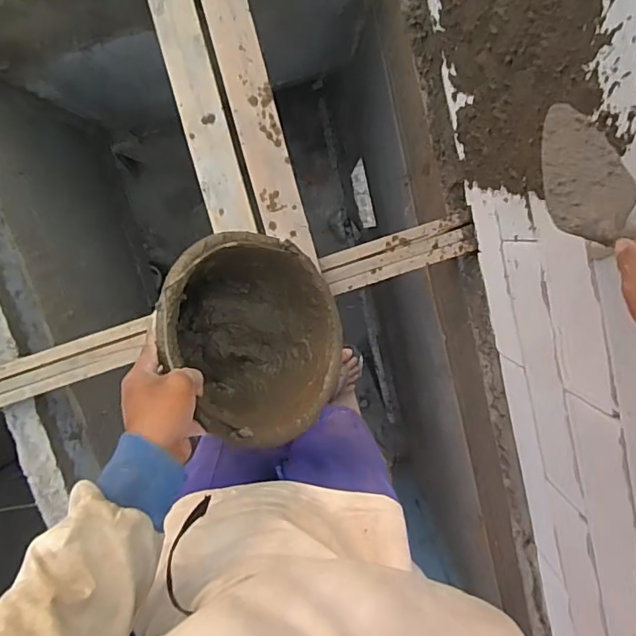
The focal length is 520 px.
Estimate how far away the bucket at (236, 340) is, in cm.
65.0
